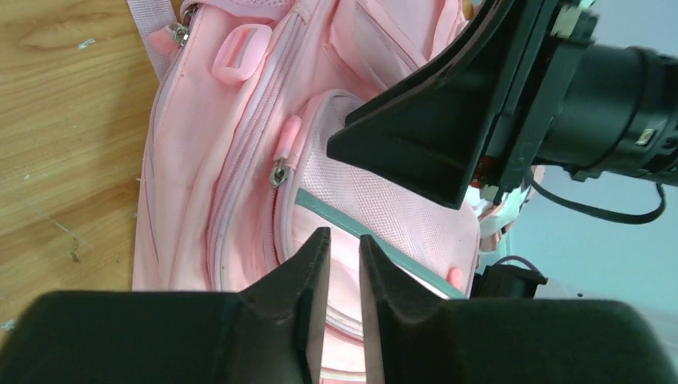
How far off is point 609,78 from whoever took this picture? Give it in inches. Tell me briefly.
It's 5.6 inches away.

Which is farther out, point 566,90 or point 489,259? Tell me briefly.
Point 489,259 is farther.

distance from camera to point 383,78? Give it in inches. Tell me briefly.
I'd say 9.1 inches.

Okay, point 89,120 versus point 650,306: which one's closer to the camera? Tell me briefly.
It looks like point 89,120 is nearer.

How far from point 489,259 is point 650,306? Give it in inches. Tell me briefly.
roughly 12.7 inches

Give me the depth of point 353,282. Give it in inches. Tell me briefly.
Close to 8.5 inches.

